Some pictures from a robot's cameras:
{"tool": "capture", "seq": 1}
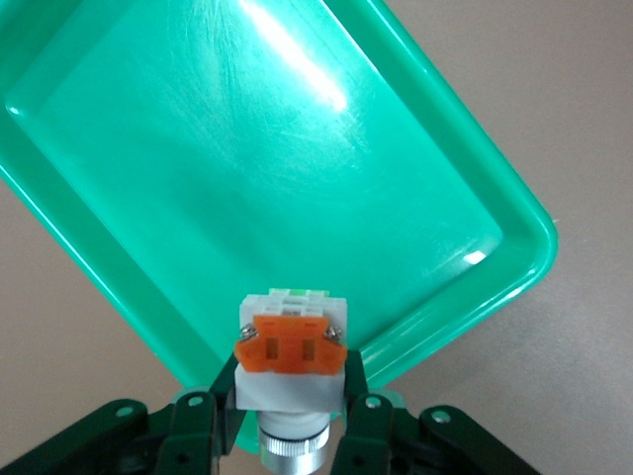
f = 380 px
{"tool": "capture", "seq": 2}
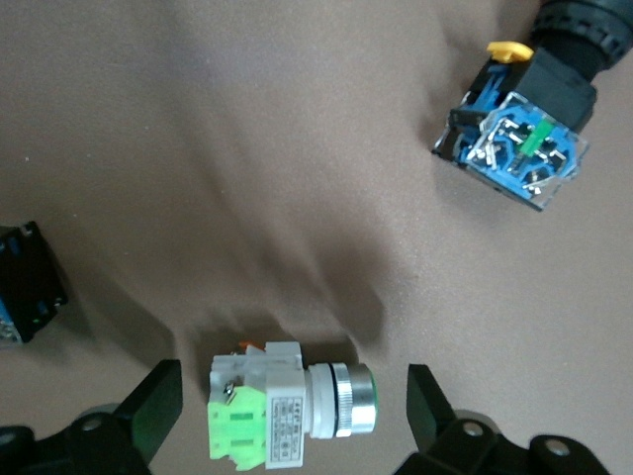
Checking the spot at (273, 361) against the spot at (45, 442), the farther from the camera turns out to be the spot at (273, 361).
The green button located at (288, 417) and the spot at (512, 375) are 111 millimetres apart.
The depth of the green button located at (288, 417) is 133 millimetres.
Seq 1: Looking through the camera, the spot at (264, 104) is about 245 millimetres away.
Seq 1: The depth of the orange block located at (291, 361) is 124 millimetres.
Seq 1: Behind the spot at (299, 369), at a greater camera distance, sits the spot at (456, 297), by 119 millimetres.
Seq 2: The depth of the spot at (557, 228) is 156 millimetres.
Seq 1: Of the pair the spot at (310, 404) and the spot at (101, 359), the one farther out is the spot at (101, 359).
